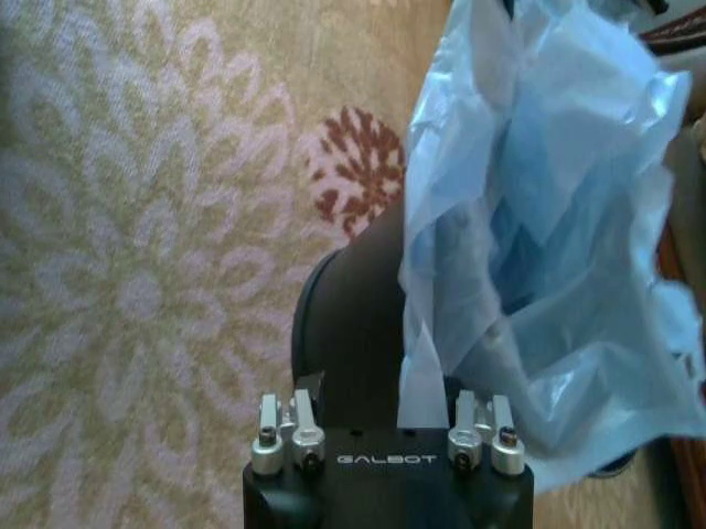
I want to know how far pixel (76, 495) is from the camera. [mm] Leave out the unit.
284
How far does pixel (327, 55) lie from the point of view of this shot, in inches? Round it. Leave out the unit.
22
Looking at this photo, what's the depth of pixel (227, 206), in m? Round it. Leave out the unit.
0.41
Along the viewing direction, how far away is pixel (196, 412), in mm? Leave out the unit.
343
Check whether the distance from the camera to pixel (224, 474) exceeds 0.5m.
No
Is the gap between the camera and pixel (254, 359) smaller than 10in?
No
